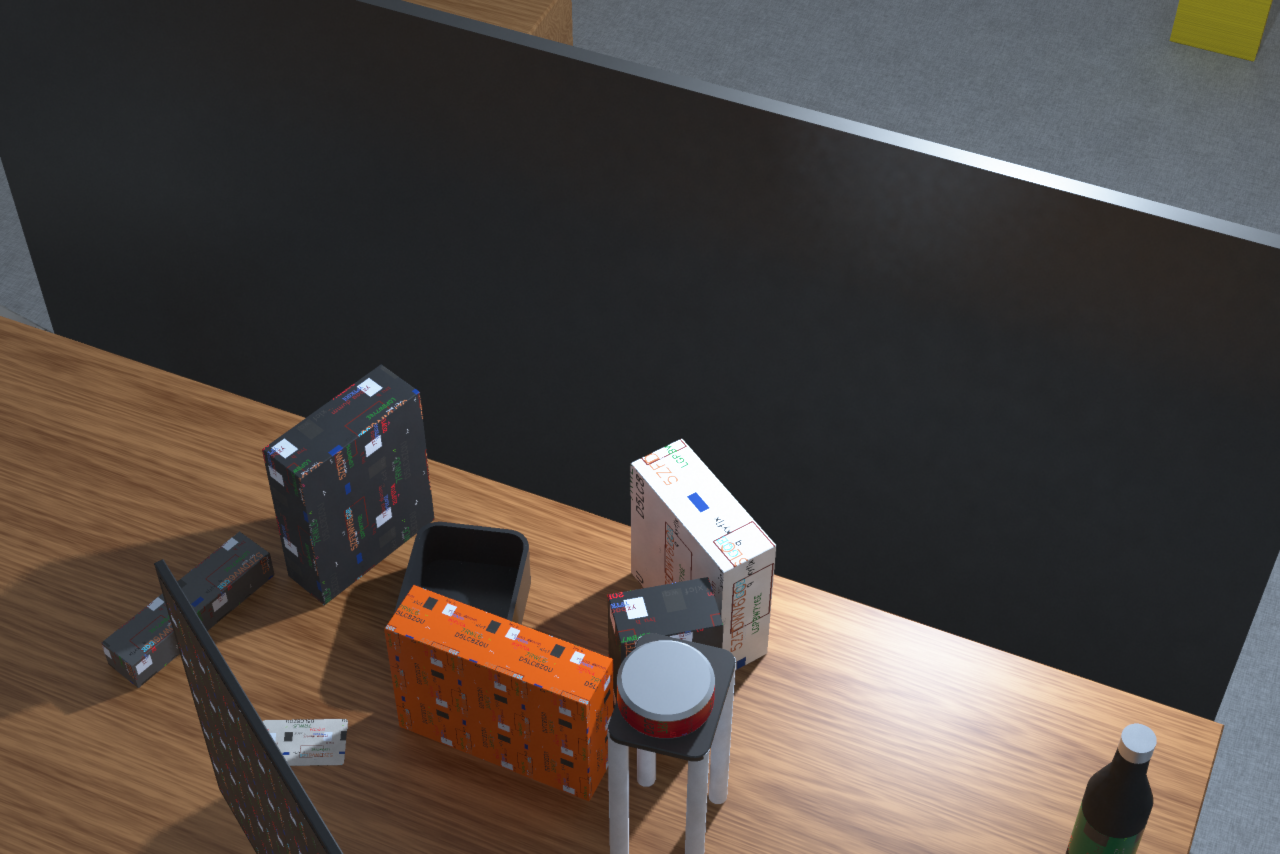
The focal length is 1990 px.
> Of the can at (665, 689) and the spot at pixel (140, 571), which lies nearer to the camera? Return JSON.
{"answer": "can at (665, 689)"}
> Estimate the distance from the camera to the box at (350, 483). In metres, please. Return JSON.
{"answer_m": 2.02}
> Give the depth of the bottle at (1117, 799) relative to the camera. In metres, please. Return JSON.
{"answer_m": 1.76}
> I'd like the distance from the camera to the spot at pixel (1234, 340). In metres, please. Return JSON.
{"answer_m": 2.03}
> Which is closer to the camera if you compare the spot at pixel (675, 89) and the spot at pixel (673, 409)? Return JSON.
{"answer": "spot at pixel (675, 89)"}
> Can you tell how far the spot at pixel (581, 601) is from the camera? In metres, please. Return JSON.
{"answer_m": 2.10}
